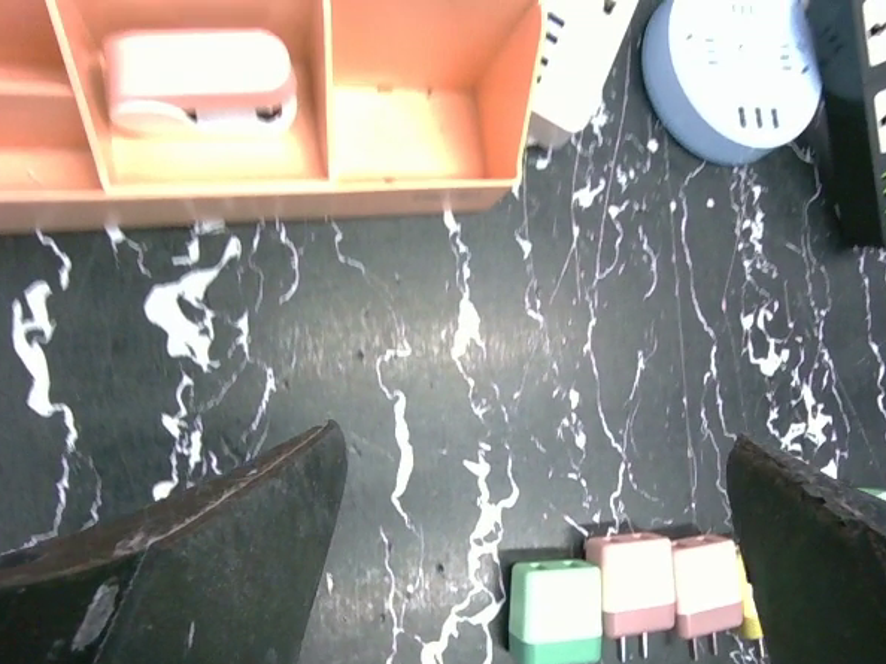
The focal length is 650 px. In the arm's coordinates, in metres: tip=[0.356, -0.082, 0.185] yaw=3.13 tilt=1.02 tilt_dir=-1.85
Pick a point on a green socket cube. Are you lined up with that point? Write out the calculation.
Green socket cube: at (555, 585)
Spot straight below the gripper: (393, 431)
Gap right in the image ~ 0.073 m
Gap up in the image ~ -0.072 m
Image right, in the arm's axes = (cos(yaw), sin(yaw)) = (cos(3.13), sin(3.13)) = (-1.000, 0.012)
Image up, in the arm's axes = (-sin(yaw), cos(yaw)) = (-0.012, -1.000)
Move = gap right * image right + gap up * image up = 0.073 * (-1.000, 0.012) + (-0.072) * (-0.012, -1.000) = (-0.072, 0.073) m
Goal = tip + move = (0.356, -0.082) + (-0.072, 0.073) = (0.284, -0.009) m
Length of the move = sqrt((-0.072)**2 + 0.073**2) = 0.103 m
Lined up (within 0.02 m)? 0.103 >= 0.02, so no
